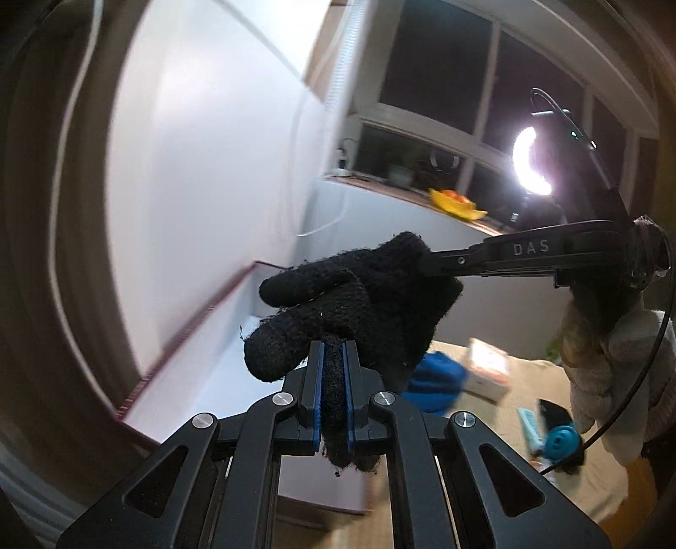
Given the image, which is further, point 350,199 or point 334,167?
point 334,167

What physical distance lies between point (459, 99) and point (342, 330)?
5.305 ft

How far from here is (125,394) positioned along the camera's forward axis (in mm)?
165

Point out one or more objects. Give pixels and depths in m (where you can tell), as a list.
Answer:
- white open box (220,372): 0.305 m
- black knit glove (363,304): 0.154 m
- ring light (525,167)

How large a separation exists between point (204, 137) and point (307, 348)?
7.10 inches

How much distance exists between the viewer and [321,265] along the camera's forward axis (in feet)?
0.530

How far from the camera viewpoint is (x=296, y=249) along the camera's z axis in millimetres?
739

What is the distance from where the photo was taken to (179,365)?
0.678ft

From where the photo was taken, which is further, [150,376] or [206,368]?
[206,368]

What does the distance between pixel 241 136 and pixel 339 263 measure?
182mm

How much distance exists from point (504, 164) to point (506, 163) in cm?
1.8

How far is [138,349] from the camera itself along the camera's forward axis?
5.78 inches

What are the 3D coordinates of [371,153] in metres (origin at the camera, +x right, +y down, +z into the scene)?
(0.212, -0.716, 1.329)

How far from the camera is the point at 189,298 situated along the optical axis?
0.751 feet

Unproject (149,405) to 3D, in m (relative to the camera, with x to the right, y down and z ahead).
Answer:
(-0.151, 0.102, 0.156)

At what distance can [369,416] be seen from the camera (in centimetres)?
7.1

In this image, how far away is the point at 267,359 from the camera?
0.391 ft

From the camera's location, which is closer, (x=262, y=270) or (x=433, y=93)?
(x=262, y=270)
